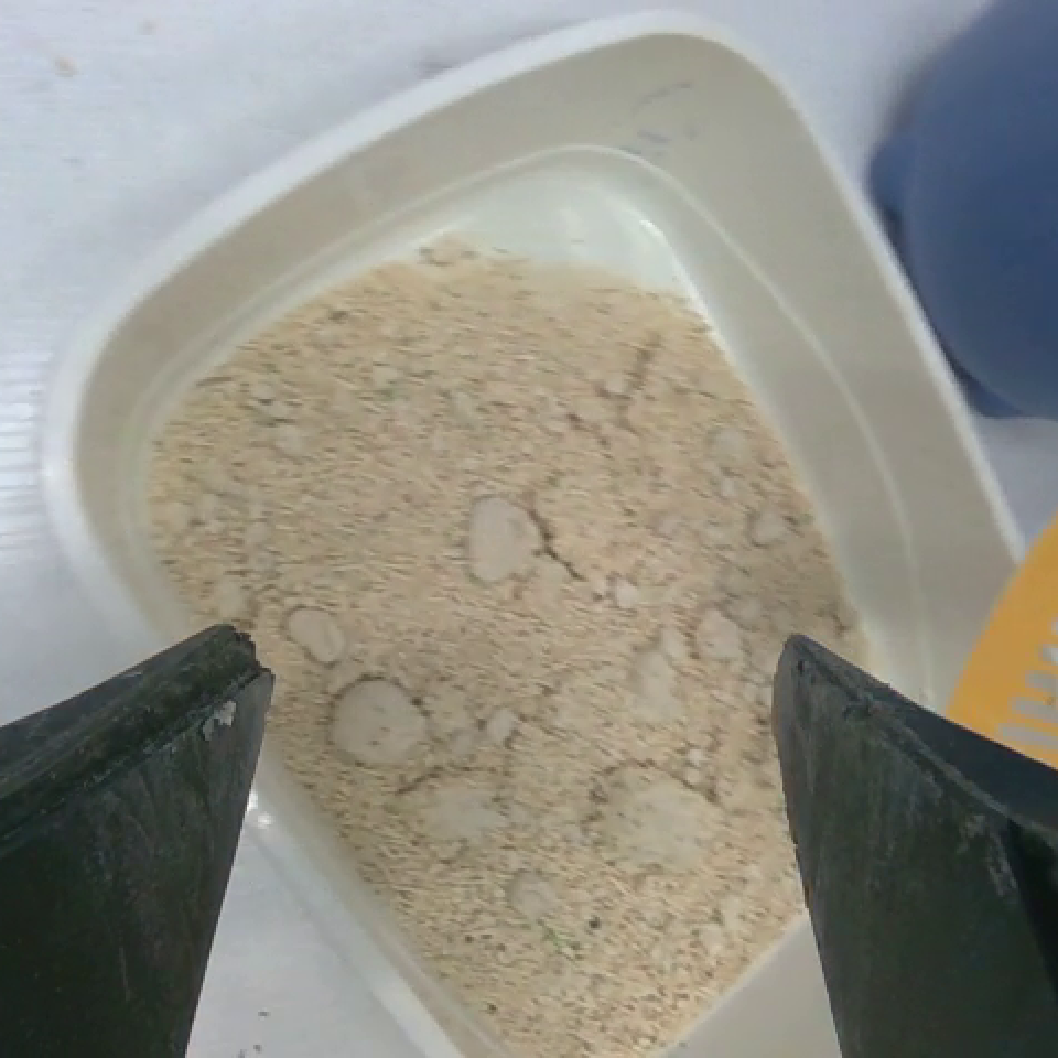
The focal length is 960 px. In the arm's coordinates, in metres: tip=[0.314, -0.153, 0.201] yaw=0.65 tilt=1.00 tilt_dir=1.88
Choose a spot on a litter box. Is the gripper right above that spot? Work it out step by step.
Litter box: pixel (89, 422)
Spot straight below the gripper: (279, 605)
Error right in the picture ≈ -0.058 m
Error up in the picture ≈ 0.048 m
Picture right, in the arm's axes = (cos(yaw), sin(yaw)) = (cos(0.65), sin(0.65)) = (0.796, 0.605)
Picture up, in the arm's axes = (-sin(yaw), cos(yaw)) = (-0.605, 0.796)
Move = error right × picture right + error up × picture up = -0.058 × (0.796, 0.605) + 0.048 × (-0.605, 0.796) = (-0.075, 0.003) m
New position = tip + move = (0.314, -0.153) + (-0.075, 0.003) = (0.239, -0.150) m
Length of the move = √((-0.075)² + 0.003²) = 0.075 m
Lined up (within 0.02 m)? 0.075 ≥ 0.02, so no
